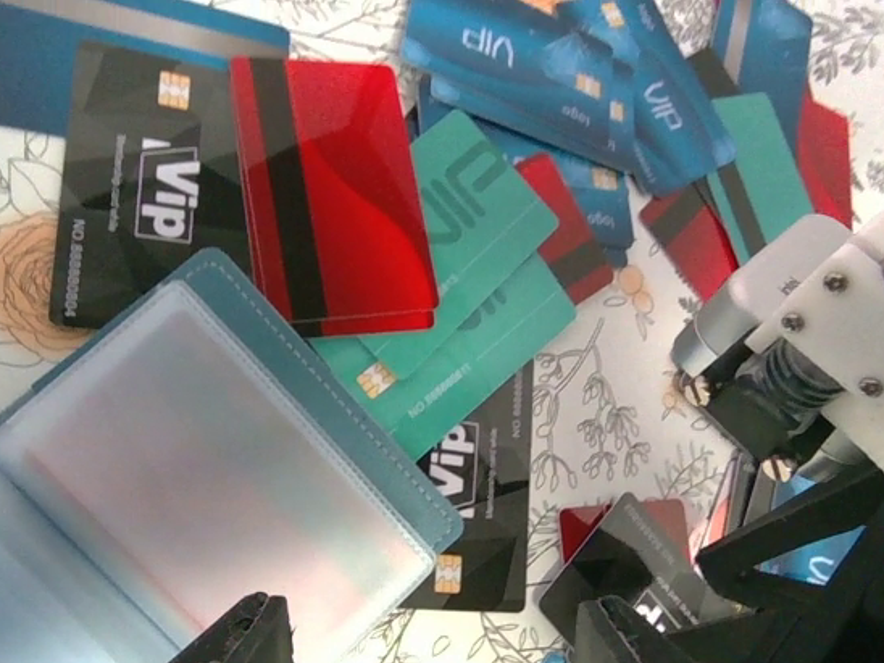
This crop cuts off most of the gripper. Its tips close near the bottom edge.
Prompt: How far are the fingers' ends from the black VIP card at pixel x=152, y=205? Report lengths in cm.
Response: Roughly 15.2 cm

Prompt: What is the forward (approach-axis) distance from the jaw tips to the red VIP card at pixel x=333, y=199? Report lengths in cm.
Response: Roughly 14.6 cm

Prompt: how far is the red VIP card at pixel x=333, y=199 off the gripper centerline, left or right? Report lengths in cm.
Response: Left by 3.2 cm

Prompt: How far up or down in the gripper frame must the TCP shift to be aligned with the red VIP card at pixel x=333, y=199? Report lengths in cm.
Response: Up by 3.2 cm

